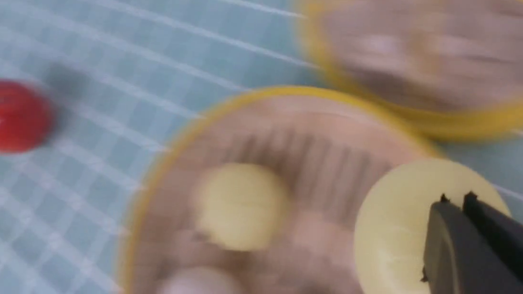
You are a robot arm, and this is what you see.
Relative to the camera, the yellow-rimmed wooden-slat steamer basket at pixel (x=441, y=29) sits at a depth of 287 mm.
The width of the yellow bun at pixel (x=243, y=204) is 57 mm.
The Euclidean distance from the yellow-rimmed wooden-slat steamer basket at pixel (x=441, y=29) to the yellow bun at pixel (x=243, y=204) measures 171 mm.
